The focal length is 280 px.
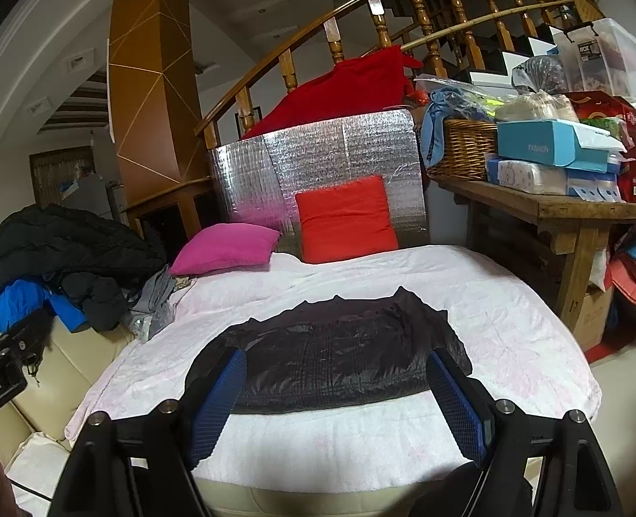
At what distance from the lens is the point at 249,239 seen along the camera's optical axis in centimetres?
100.1

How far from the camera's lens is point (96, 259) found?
686mm

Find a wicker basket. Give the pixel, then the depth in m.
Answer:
(464, 149), 0.764 m

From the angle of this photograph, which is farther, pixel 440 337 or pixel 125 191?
pixel 125 191

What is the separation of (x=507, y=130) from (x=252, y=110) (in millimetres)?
1138

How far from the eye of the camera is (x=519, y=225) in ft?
2.993

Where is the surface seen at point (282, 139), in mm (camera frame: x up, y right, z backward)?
(548, -168, -1199)

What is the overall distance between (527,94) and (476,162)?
0.302 m

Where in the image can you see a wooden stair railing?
[374,9]

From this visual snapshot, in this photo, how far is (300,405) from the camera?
40.7cm

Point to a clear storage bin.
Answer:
(613, 54)

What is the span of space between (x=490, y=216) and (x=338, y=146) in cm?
78.5

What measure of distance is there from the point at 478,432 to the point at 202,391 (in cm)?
9.1

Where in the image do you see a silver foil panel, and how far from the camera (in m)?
[320,167], 1.236 m

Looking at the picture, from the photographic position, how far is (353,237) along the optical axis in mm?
1113

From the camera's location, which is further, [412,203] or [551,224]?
[412,203]

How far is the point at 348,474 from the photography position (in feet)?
1.024

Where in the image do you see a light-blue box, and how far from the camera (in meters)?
[550, 144], 0.419 meters

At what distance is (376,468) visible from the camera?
31.1 centimetres

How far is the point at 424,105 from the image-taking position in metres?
0.831

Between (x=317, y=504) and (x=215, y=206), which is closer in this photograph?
(x=317, y=504)

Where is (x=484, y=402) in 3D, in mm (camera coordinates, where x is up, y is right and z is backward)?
(-47, 54, -70)
